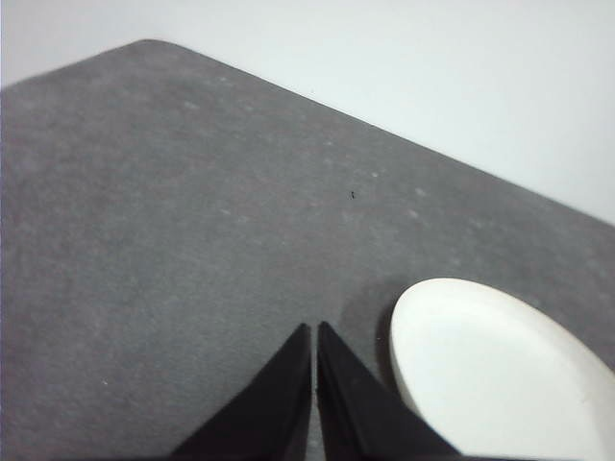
(1) Less than 0.2 meters between the lens and the surface at (549, 392)?
Solution: No
(2) For this image, is the surface at (193, 354) less than 0.5 meters away from the camera?
Solution: Yes
(3) Find the white plate. Give the pixel, then the depth in meters.
Solution: (490, 376), 0.320 meters
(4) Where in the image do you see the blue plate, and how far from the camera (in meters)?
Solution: Blue plate not visible
